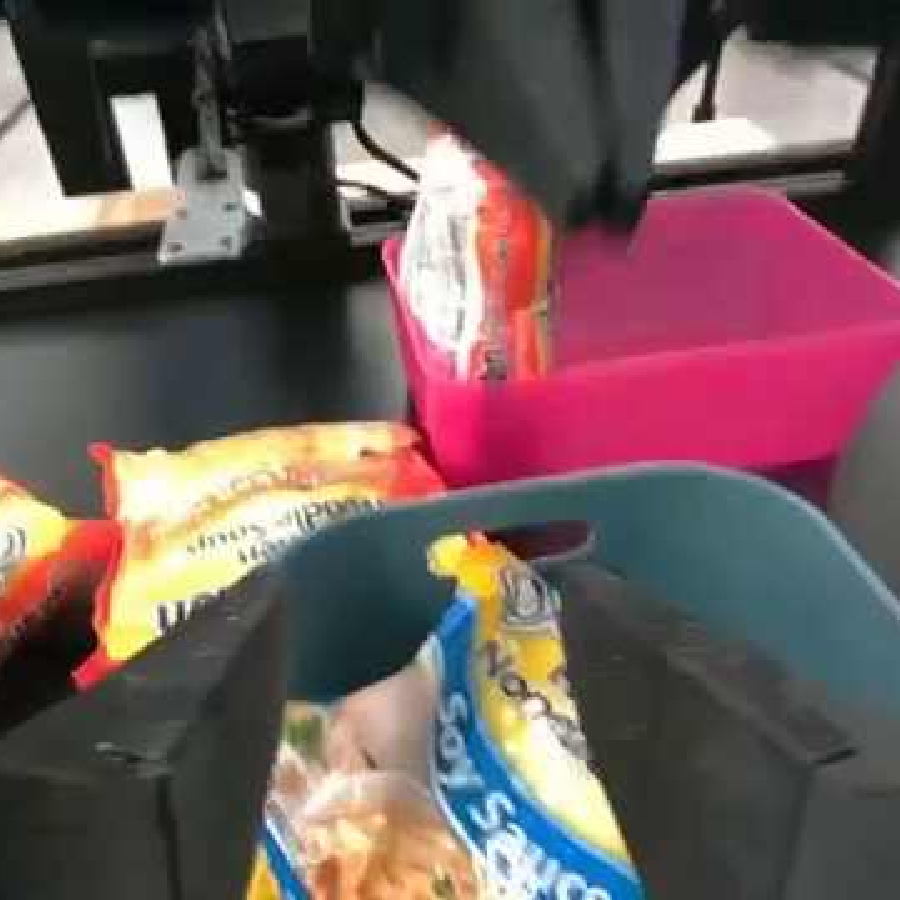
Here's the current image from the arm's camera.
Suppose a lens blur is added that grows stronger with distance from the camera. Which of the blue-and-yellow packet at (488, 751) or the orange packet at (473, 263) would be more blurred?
the orange packet
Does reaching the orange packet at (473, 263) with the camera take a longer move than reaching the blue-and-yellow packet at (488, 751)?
yes
